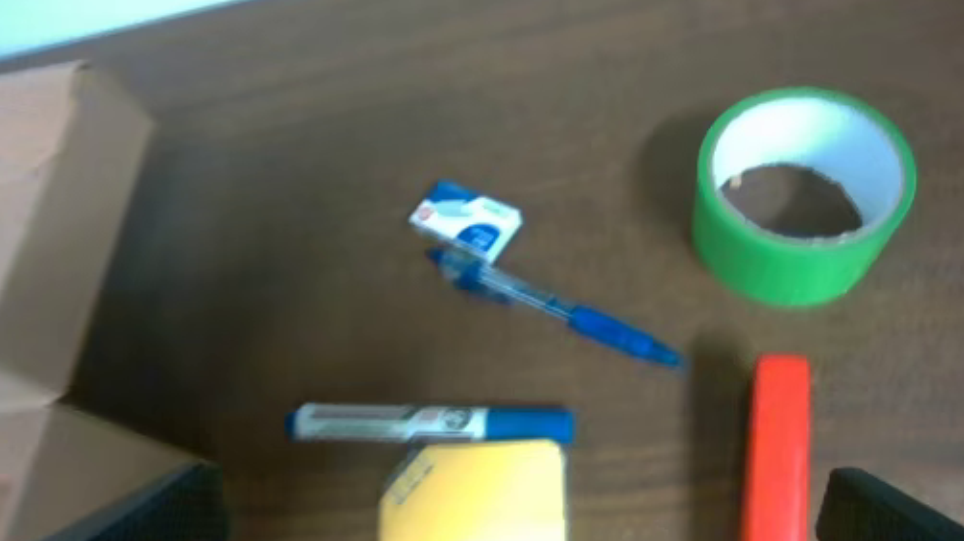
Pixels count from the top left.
If the green tape roll were pushed directly away from the centre of the photo, which way would it move in the image, left or right? Format: JSON -> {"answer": "right"}
Scanning this image left to right, as in English, would you reach the green tape roll after or before the centre? Format: JSON -> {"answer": "after"}
